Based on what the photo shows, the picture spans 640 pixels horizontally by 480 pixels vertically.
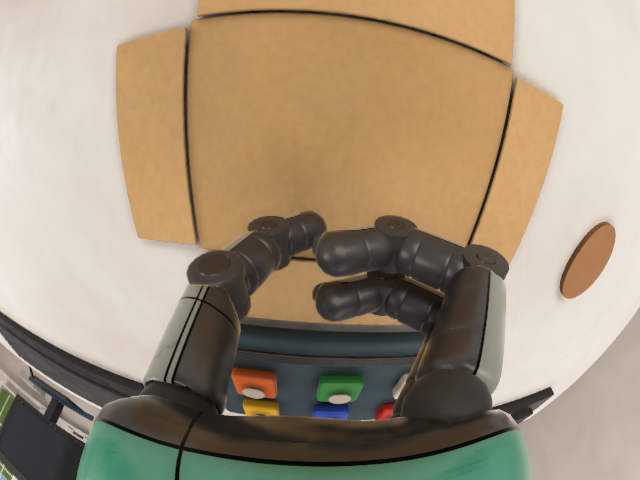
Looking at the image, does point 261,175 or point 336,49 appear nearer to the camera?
point 336,49

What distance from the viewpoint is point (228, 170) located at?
0.132 metres

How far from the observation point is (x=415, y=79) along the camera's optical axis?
0.106m

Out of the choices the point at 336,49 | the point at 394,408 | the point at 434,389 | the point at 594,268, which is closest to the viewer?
the point at 434,389

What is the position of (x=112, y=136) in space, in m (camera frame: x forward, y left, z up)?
(0.119, 0.133, 0.066)

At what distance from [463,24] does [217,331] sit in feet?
0.556

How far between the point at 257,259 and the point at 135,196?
0.361ft

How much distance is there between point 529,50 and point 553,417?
2123 mm

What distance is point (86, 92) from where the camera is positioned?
10.0 centimetres

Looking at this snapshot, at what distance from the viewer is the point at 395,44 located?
0.097 metres

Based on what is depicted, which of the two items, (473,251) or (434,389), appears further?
(473,251)

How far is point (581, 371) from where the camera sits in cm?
39.2

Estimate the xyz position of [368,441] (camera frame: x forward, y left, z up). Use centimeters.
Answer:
(2.8, -0.7, -2.8)

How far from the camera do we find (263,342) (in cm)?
18.4

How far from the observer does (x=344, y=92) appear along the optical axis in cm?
11.1

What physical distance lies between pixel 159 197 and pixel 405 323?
15.0 cm

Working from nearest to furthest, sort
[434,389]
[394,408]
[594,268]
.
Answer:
[434,389] → [394,408] → [594,268]

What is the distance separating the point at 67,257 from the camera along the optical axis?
16.9 centimetres

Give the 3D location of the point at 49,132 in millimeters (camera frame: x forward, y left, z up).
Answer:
(108, 209, 83)

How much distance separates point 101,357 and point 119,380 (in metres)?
0.050

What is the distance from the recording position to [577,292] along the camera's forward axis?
0.630 ft

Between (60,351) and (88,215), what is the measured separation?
15.90 inches

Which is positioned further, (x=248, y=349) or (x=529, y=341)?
(x=529, y=341)
